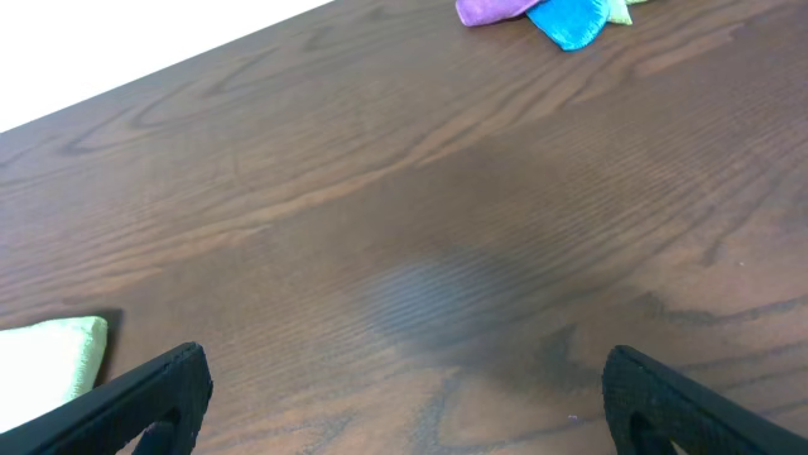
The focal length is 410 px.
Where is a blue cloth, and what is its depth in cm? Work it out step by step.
Pixel: (571, 19)
Edge pixels: (537, 25), (604, 25)
Span in pixels = 604 - 537 = 67 px
Physical span ~ 6.7 cm
Depth = focal length * physical span / span in pixels = 410 * 6.7 / 67 = 41.0 cm
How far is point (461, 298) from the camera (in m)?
0.299
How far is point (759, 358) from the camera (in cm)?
24.1
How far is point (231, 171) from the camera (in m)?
0.426
